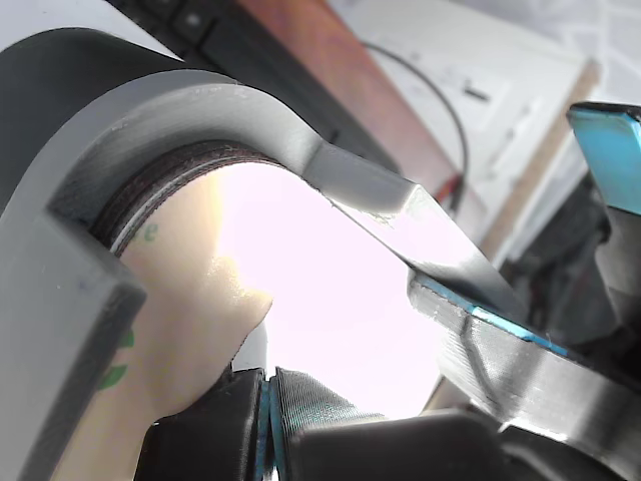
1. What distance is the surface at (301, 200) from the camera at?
Roughly 118 mm from the viewpoint.
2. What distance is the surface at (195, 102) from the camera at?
Roughly 99 mm from the viewpoint.
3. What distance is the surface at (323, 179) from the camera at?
Roughly 123 mm from the viewpoint.
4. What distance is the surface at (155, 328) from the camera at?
Roughly 104 mm from the viewpoint.
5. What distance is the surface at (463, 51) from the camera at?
Roughly 1840 mm from the viewpoint.
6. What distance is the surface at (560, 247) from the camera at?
Roughly 2252 mm from the viewpoint.
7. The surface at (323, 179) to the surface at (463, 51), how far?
Roughly 1846 mm.
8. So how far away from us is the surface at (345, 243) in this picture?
I'd say 133 mm.
